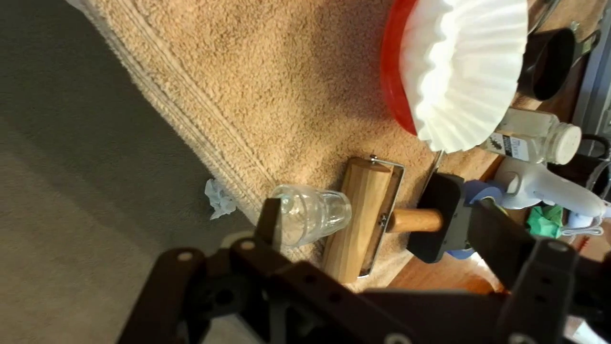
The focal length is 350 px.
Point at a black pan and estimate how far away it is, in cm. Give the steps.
Position in the image: (554, 50)
Edge pixels: (520, 91), (571, 30)
Apparent span = sqrt((571 - 520)^2 + (91 - 30)^2) = 80 px
Real span: about 9.2 cm
Distance = focal length * real span / apparent span = 350 * 9.2 / 80 = 40.2 cm
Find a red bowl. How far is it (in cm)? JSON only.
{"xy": [393, 91], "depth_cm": 26.5}
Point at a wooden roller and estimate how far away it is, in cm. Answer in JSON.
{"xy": [368, 175], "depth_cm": 30.4}
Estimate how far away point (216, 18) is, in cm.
23.0
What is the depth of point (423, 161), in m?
0.390
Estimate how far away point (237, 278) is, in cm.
11.2
